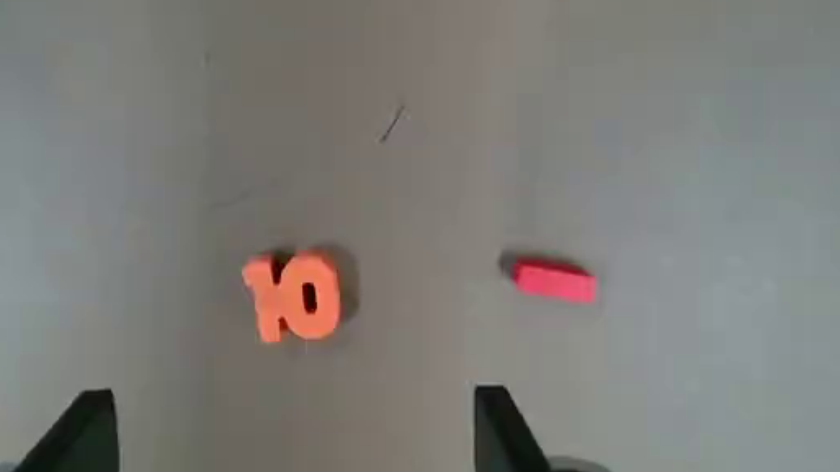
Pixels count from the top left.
the small red block left-right offset	right by 3.6 inches
range to the small red block	10.4 inches
